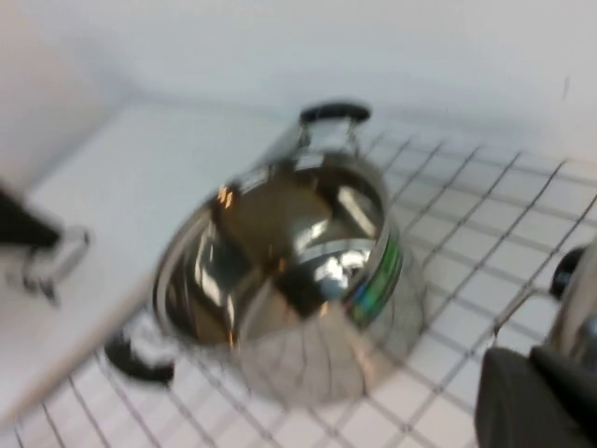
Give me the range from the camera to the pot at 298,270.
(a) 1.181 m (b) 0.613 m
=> (b)
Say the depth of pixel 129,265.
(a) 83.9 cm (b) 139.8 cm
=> (a)
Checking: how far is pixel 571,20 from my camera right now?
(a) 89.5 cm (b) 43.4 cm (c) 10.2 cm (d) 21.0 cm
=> (b)
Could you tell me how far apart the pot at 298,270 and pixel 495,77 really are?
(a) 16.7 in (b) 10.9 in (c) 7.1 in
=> (b)
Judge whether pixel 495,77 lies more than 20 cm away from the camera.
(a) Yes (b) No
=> (a)
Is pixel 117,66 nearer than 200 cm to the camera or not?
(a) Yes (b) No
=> (a)
